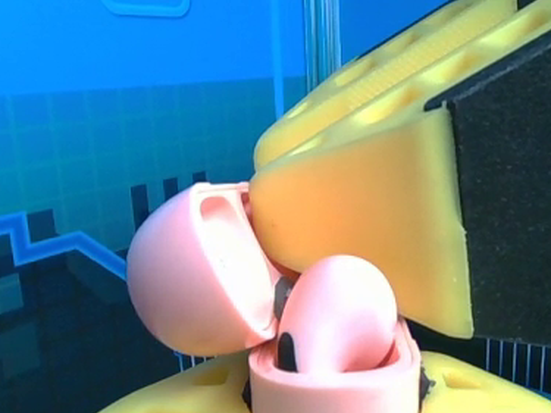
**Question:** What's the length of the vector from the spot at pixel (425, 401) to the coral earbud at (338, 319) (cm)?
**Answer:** Best guess: 1.7 cm.

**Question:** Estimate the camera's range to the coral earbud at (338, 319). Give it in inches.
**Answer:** Looks like 2.7 in.

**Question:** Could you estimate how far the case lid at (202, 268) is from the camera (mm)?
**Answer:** The case lid at (202, 268) sits about 65 mm away.

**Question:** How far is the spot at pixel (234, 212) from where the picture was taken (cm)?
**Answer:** Somewhere near 8.8 cm.

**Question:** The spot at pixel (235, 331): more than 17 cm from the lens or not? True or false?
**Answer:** false

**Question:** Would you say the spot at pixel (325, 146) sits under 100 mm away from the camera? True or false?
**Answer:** true

